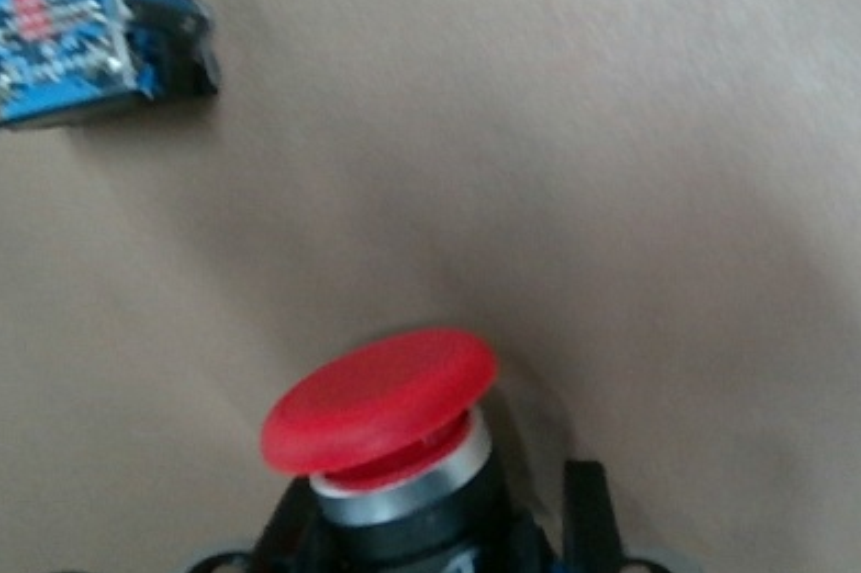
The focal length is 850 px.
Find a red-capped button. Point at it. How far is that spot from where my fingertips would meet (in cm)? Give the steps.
Where the fingertips would meet: pixel (458, 510), depth ≈ 16.4 cm
Red-capped button: pixel (374, 416), depth ≈ 12.8 cm
Forward = object depth - fingertip depth = 12.8 - 16.4 = -3.6 cm
Right of the fingertips ≈ -1.0 cm
Down from the fingertips ≈ -2.7 cm
Total distance = sqrt(forward^2 + right^2 + down^2) = sqrt((-3.6)^2 + (-1.0)^2 + (-2.7)^2) = 4.6 cm
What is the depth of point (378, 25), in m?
0.16
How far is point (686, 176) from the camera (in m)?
0.15
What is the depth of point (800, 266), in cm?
15.1
